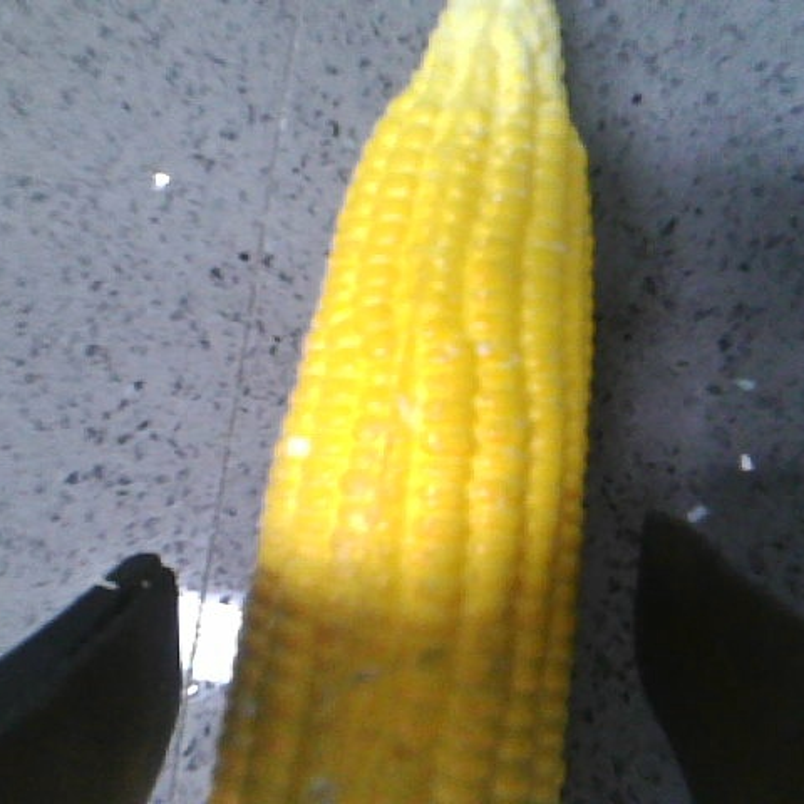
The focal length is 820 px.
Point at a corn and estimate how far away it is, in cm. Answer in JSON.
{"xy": [407, 652], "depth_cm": 10.5}
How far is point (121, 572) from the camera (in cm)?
10.7
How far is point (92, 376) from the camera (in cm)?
17.0
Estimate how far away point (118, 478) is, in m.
0.166
